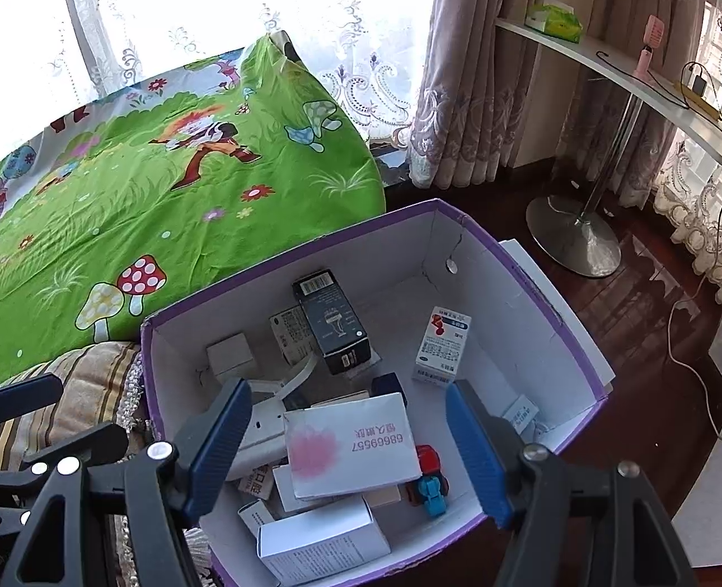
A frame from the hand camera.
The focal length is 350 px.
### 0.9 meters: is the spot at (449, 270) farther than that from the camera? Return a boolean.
false

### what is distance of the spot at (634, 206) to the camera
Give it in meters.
1.171 meters

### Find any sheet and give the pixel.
(121, 212)

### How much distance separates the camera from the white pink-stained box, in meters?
0.226 meters

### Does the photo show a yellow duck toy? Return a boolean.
false

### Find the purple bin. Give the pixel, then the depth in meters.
(539, 290), 0.259 meters

